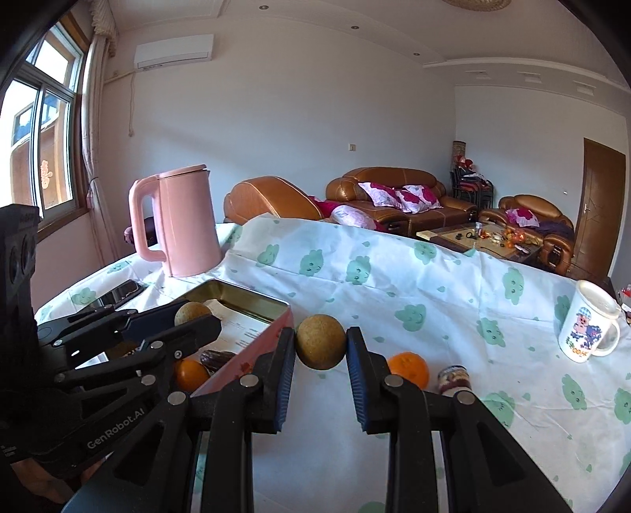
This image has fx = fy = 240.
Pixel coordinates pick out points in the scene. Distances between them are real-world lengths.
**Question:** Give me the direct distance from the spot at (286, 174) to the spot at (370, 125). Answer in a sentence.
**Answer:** The distance of the spot at (286, 174) from the spot at (370, 125) is about 138 cm.

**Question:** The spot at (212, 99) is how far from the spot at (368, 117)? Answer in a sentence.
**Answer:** Measured point to point, the spot at (368, 117) and the spot at (212, 99) are 194 cm apart.

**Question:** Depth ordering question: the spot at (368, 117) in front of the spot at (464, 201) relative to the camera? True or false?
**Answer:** true

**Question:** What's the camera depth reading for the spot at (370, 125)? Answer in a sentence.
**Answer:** The camera is separated from the spot at (370, 125) by 273 cm.

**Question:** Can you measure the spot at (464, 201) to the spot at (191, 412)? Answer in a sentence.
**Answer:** The estimated distance from the spot at (191, 412) to the spot at (464, 201) is 400 cm.

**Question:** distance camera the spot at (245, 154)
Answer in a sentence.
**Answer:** From the lens, the spot at (245, 154) is about 219 cm away.

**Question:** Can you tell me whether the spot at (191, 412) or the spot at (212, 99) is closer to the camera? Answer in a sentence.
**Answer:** Depth-wise, of the spot at (191, 412) and the spot at (212, 99), the nearer is the spot at (191, 412).

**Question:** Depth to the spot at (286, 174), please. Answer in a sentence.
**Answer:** The spot at (286, 174) has a depth from the camera of 249 cm.

